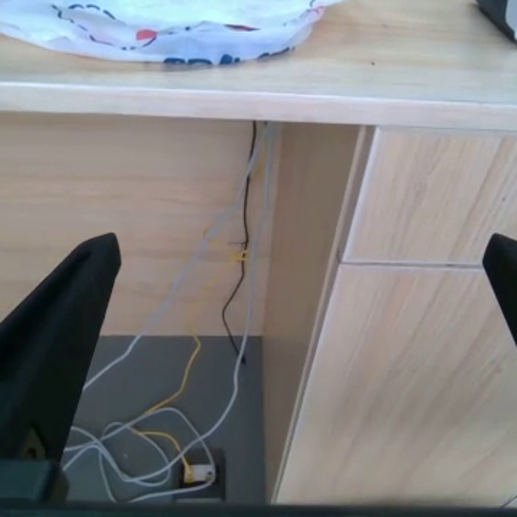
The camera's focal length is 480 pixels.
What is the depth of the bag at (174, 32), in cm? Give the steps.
Actual size ≈ 20.5 cm
Edge pixels: (0, 32), (310, 32)
Size in the image = 310 - 0 = 310 px
Distance from the camera = focal length * actual size / size in the image = 480 * 20.5 / 310 = 31.7 cm
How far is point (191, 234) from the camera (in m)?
0.989
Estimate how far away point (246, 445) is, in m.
1.080
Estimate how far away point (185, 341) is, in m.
1.217
